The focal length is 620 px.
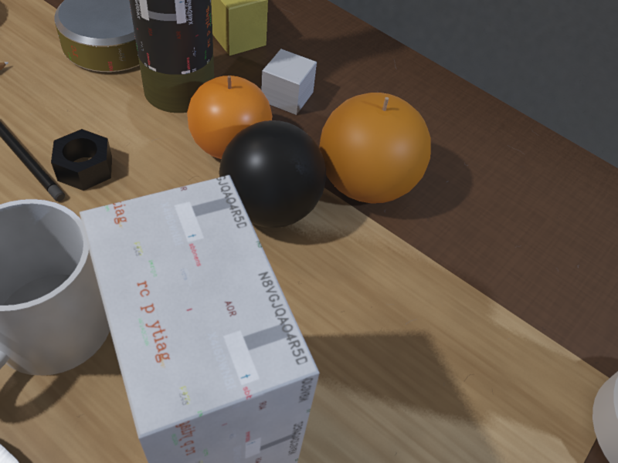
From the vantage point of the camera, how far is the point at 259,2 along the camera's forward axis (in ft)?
1.767

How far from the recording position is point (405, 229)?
46.2 centimetres

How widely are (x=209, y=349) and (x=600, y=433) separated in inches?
10.55

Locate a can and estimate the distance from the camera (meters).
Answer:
(97, 34), 0.511 meters

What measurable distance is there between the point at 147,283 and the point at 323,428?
6.96 inches

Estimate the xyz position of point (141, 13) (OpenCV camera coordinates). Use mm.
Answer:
(-120, -157, 445)

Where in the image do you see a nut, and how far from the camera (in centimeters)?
(80, 150), 46.9 centimeters

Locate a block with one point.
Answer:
(288, 81)

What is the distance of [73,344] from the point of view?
35.6cm

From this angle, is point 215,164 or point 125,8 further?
point 125,8

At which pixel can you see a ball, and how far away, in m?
(275, 172), 0.395 m

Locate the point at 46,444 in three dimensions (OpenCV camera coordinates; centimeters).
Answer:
(-14.7, 11.9, 34.6)

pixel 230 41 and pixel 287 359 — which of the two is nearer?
pixel 287 359

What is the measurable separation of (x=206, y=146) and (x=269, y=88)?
92 millimetres

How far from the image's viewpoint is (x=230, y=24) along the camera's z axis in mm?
539

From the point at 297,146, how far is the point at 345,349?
135mm

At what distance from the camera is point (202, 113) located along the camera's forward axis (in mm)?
446

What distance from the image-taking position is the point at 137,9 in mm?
445

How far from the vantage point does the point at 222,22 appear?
55.0 centimetres

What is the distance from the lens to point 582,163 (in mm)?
522
